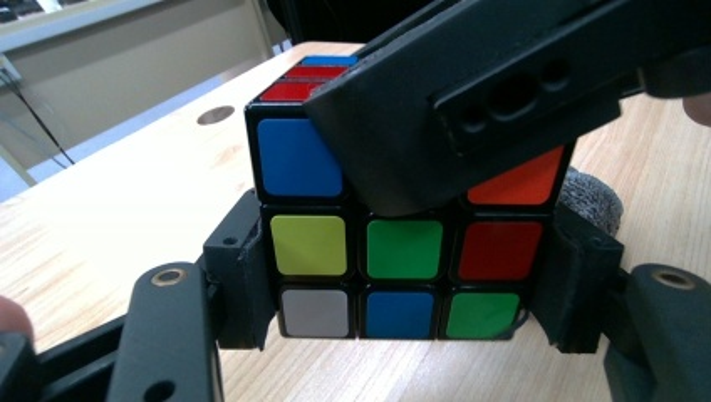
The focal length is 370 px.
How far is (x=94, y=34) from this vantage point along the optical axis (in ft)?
4.21

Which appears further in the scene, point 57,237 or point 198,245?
point 57,237

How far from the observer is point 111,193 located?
0.36 meters

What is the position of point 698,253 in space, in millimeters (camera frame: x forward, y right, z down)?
(190, 180, 28)

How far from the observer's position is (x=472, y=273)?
83 millimetres

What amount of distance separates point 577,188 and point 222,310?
16.0 cm

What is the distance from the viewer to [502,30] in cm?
4.8

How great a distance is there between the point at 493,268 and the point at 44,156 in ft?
5.44

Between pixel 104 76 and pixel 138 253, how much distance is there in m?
1.40

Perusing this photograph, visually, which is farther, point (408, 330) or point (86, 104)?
point (86, 104)

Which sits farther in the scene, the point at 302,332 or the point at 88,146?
the point at 88,146

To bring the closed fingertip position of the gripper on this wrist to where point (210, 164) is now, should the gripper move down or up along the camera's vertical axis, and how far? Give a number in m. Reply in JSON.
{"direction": "up", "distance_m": 0.038}

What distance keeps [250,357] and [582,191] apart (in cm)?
18.3

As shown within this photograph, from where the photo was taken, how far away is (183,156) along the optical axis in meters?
0.39

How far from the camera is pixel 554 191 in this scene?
0.239 feet

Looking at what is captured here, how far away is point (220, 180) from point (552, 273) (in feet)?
1.02

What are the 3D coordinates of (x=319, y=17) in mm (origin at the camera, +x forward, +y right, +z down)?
(1458, -143, -738)

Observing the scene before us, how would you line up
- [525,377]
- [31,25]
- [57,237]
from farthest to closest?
[31,25]
[57,237]
[525,377]

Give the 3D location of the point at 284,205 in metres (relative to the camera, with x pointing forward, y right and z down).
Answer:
(0.077, -0.015, 0.001)

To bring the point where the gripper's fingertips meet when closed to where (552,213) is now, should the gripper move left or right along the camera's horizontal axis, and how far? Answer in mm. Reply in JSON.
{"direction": "right", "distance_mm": 31}

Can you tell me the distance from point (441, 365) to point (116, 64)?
1.62 metres

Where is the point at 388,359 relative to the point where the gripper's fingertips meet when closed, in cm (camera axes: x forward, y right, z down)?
(6.6, 0.6, 7.6)

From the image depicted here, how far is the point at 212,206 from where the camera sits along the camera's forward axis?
307 mm

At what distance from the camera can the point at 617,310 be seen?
6.8 cm

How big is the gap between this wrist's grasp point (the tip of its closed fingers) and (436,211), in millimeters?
36

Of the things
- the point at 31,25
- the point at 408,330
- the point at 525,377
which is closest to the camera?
the point at 408,330

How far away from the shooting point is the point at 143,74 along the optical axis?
1.44 meters
